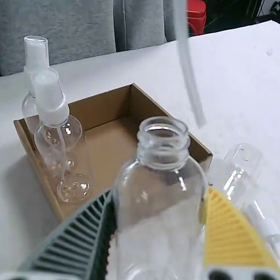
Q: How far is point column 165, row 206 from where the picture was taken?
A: Around 108mm.
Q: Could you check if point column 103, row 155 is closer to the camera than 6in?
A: No.
